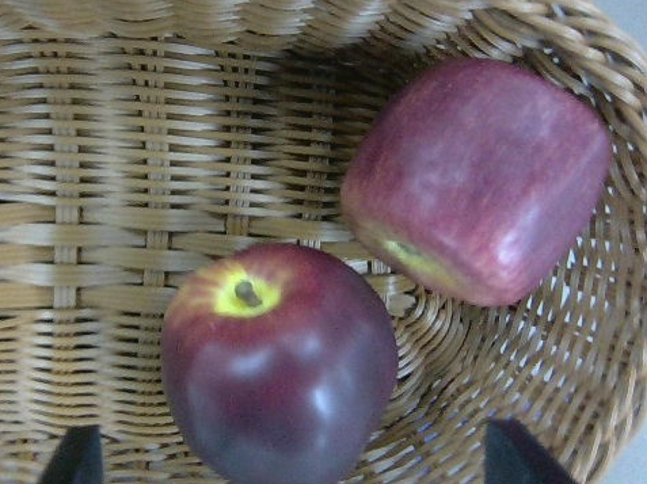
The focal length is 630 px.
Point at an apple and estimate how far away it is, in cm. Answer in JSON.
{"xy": [281, 346], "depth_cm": 18.3}
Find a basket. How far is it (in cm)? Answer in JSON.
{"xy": [82, 91], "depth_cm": 22.8}
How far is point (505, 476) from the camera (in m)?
0.134
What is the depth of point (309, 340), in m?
0.183
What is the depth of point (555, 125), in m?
0.189
